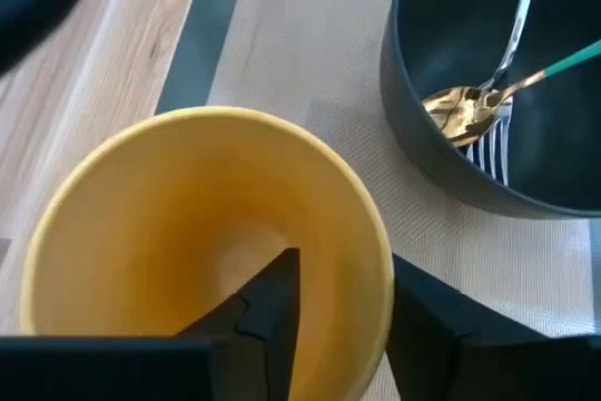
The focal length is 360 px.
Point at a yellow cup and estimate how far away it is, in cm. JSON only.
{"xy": [208, 241], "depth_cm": 15.0}
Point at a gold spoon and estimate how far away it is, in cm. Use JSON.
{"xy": [461, 111], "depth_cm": 20.7}
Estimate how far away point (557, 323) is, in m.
0.210
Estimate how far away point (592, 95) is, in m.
0.198
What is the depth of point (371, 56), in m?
0.239
